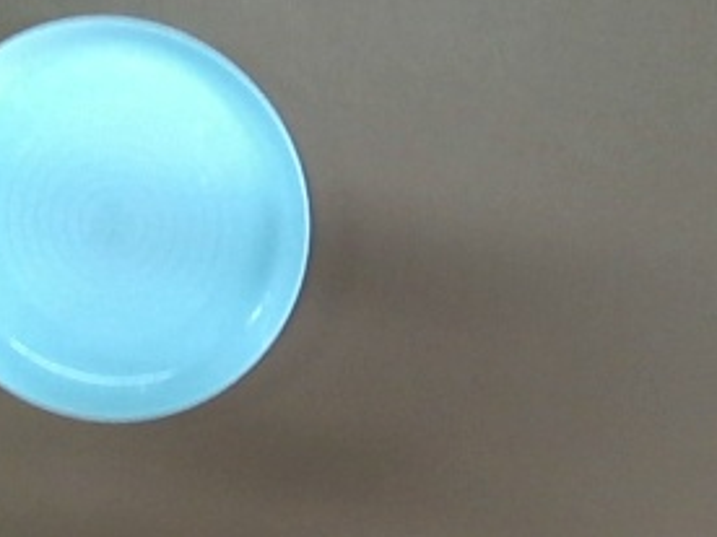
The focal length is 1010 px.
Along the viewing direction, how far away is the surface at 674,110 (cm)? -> 48.9 centimetres.
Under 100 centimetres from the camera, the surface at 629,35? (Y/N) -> Y.
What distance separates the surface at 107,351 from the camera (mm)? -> 487 millimetres.
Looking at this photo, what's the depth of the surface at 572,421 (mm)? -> 514 millimetres.
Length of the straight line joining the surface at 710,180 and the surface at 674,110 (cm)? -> 3.8 centimetres.
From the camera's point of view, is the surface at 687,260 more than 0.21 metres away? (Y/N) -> Y.
